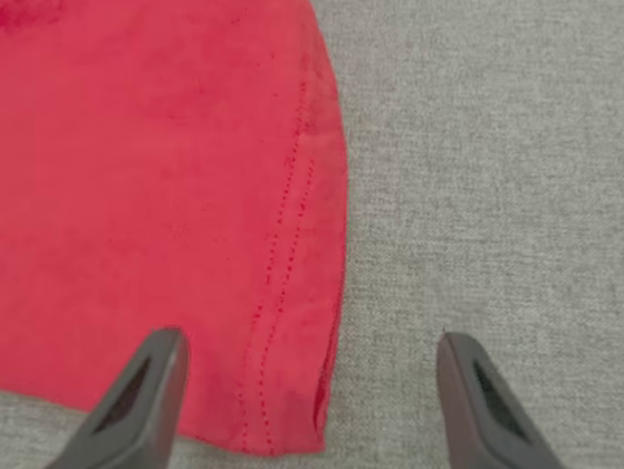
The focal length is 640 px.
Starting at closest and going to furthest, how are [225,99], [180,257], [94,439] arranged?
[94,439] < [180,257] < [225,99]

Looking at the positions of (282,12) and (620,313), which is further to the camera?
(282,12)

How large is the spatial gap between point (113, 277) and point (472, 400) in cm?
9.7

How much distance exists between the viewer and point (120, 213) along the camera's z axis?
0.538ft

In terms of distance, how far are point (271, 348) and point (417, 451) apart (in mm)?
37

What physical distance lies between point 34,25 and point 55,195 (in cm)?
7.3

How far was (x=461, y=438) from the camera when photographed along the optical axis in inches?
3.49

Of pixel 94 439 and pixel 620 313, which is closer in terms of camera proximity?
pixel 94 439

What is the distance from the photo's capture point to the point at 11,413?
141mm

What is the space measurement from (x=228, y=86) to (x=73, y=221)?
56 mm

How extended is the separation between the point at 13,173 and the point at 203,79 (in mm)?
58

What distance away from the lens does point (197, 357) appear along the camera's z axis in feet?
0.46

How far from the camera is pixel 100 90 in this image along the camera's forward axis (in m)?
0.19

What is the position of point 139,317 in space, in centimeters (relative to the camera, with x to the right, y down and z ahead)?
(-4.0, 1.9, 14.7)

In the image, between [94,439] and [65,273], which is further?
[65,273]

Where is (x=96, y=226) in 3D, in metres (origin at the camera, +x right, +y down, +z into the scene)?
(-0.055, -0.002, 0.162)

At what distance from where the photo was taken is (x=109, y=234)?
16.1 centimetres

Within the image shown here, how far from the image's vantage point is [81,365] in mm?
143

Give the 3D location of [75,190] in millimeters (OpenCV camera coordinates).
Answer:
(-63, -11, 169)

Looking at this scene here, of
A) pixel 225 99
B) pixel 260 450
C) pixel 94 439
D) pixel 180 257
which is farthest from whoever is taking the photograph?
pixel 225 99

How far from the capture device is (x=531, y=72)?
7.74 inches

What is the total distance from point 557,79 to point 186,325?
133 mm

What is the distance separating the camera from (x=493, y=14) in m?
0.21
